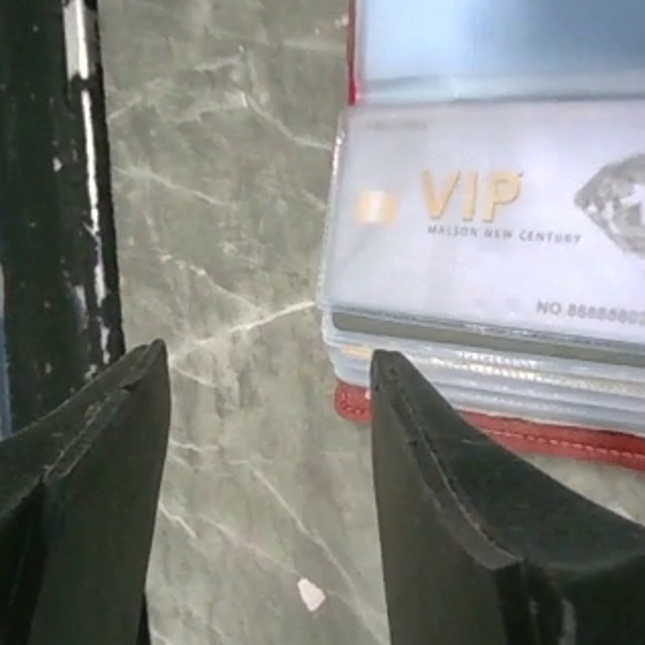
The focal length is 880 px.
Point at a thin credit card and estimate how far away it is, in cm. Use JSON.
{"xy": [512, 203], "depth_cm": 20.9}
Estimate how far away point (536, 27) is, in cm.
21.3
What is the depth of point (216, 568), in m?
0.293
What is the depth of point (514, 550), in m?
0.066
